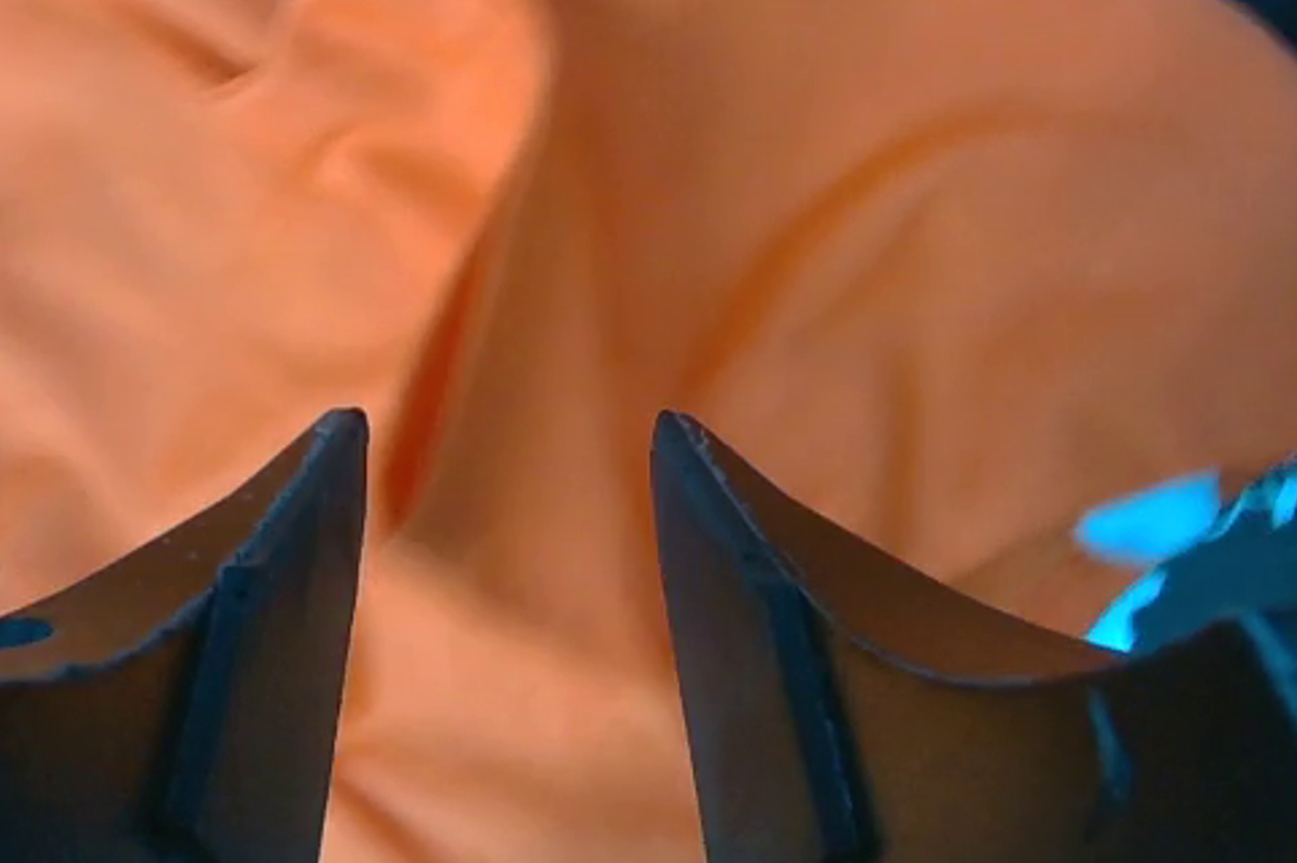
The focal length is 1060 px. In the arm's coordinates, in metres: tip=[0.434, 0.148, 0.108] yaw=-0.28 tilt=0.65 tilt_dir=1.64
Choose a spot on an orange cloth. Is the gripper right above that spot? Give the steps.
Orange cloth: pixel (726, 82)
Spot straight below the gripper: (611, 282)
Error right in the picture ≈ 0.023 m
Error up in the picture ≈ 0.043 m
Picture right, in the arm's axes = (cos(yaw), sin(yaw)) = (cos(-0.28), sin(-0.28)) = (0.961, -0.276)
Picture up, in the arm's axes = (-sin(yaw), cos(yaw)) = (0.276, 0.961)
Move = error right × picture right + error up × picture up = 0.023 × (0.961, -0.276) + 0.043 × (0.276, 0.961) = (0.034, 0.035) m
Target = tip + move = (0.434, 0.148) + (0.034, 0.035) = (0.468, 0.183) m
Length of the move = √(0.034² + 0.035²) = 0.049 m
Lined up (within 0.02 m)? 0.049 ≥ 0.02, so no
